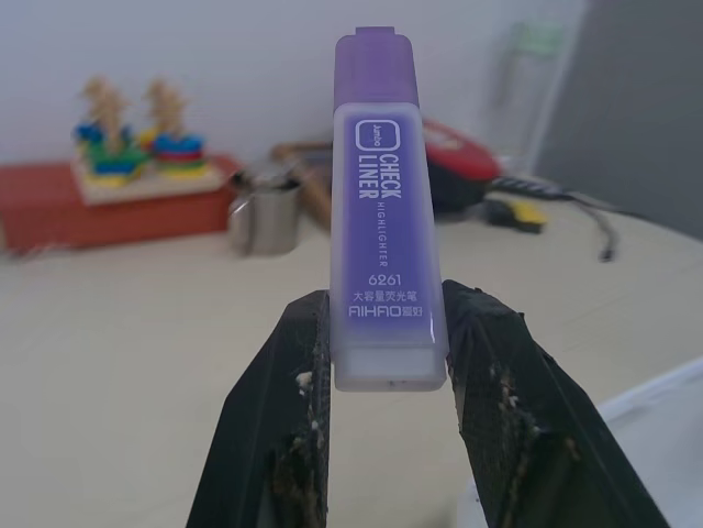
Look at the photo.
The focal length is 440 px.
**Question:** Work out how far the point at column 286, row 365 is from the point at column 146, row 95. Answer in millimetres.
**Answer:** They're about 497 millimetres apart.

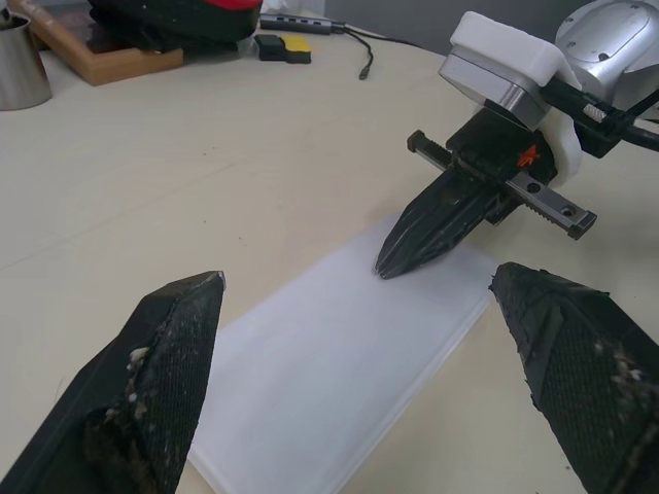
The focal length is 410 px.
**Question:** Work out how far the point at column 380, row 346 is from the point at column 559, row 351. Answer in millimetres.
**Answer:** They're about 150 millimetres apart.

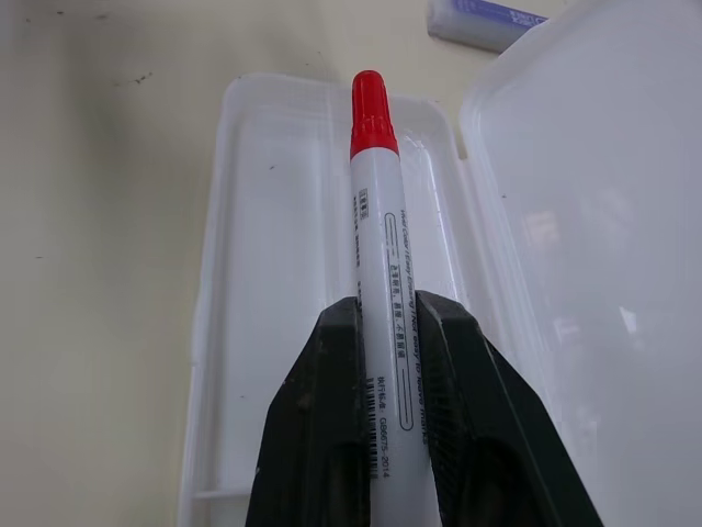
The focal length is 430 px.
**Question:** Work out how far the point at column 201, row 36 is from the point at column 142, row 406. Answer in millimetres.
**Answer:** They're about 153 millimetres apart.

